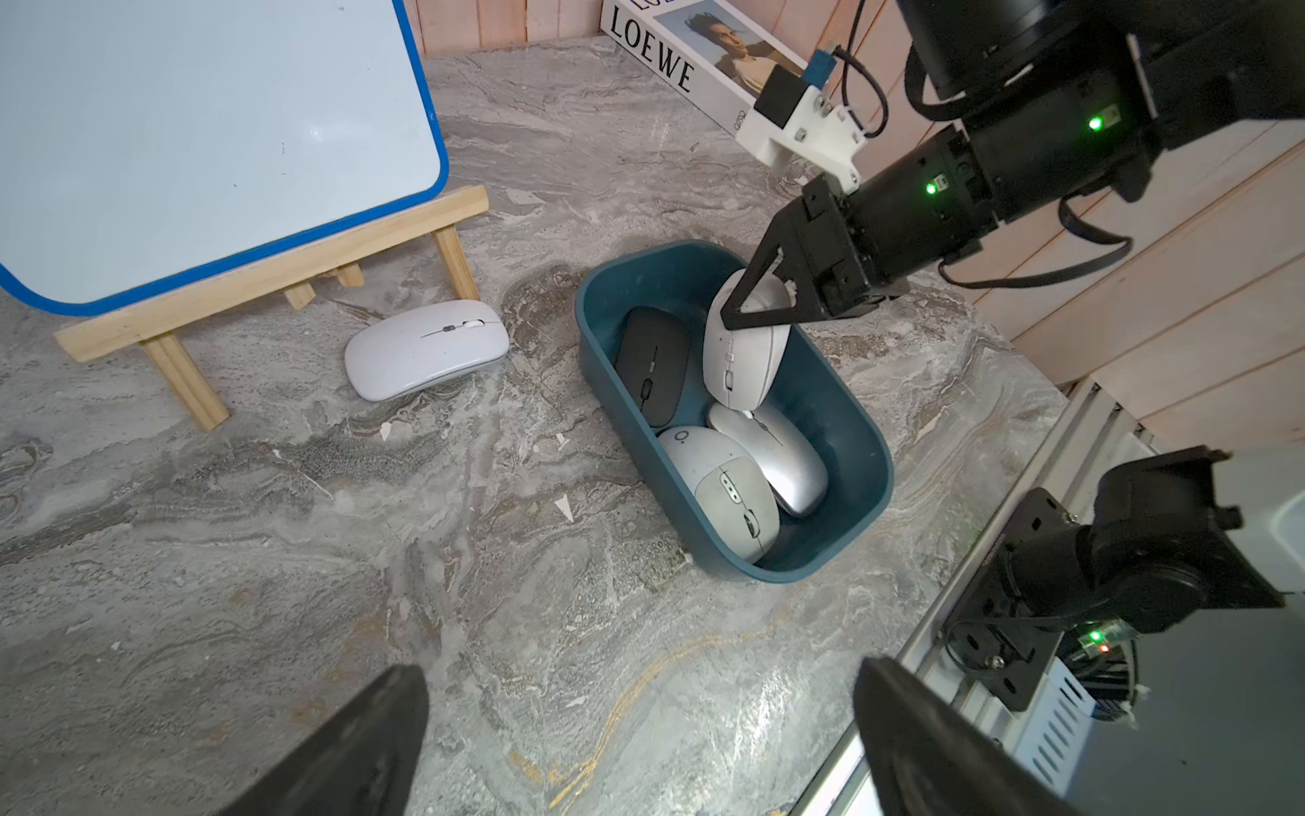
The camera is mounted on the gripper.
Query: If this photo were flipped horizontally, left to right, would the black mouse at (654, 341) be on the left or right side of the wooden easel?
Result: left
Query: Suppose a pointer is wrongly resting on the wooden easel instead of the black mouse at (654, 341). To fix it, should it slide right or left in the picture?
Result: right
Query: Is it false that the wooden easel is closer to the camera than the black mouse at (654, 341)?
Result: no
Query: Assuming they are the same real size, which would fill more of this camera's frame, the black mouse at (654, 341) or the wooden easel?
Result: the wooden easel
